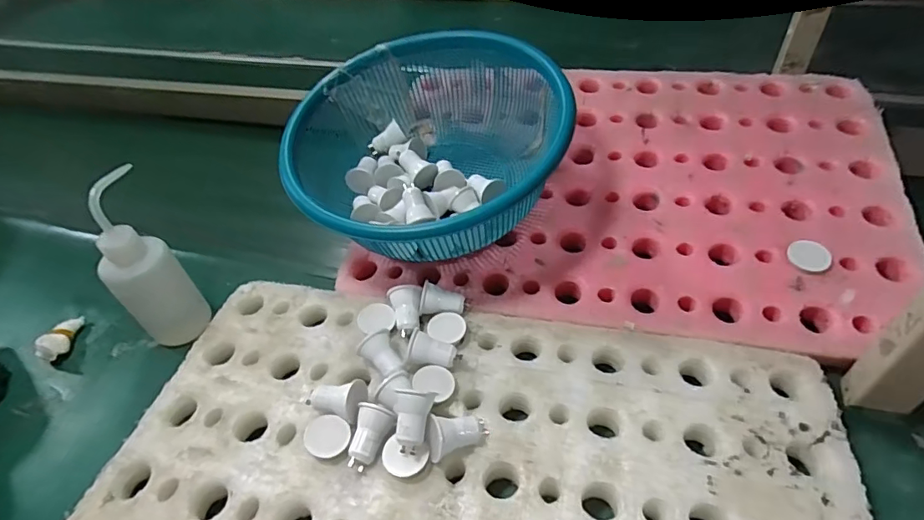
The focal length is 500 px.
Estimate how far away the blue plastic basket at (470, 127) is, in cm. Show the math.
Endpoints: (280, 138), (573, 138)
Actual size ≈ 30.9 cm
Apparent size = 573 − 280 = 293 px
Distance = focal length × actual size ÷ apparent size = 500 × 30.9 ÷ 293 = 52.7 cm
